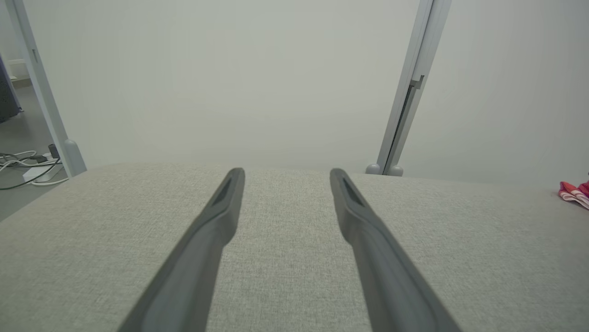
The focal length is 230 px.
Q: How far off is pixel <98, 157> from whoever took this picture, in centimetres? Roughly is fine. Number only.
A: 73
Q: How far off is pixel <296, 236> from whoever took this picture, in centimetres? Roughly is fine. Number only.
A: 24
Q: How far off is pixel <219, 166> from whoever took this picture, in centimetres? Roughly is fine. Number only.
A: 40
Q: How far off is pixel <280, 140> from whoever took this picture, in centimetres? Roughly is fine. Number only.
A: 66
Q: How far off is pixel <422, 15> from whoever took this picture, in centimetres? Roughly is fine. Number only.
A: 50
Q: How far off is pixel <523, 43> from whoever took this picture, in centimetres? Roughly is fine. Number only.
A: 51
